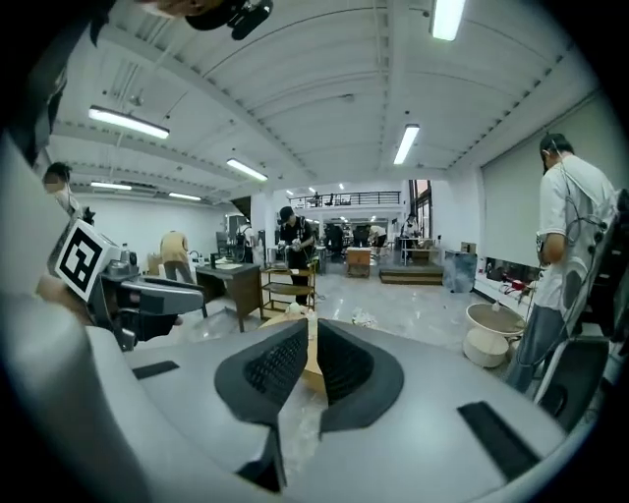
Is the table at (313, 365) or is the surface at (356, 255) the farther one from the camera?
the surface at (356, 255)
Could you check if the surface at (385, 307) is closer to the camera than 300 centimetres? (yes/no)
yes
Find the distance between the surface at (257, 309) and the camera. Round it. Say it as you would aloud.
one hundred ninety-nine centimetres
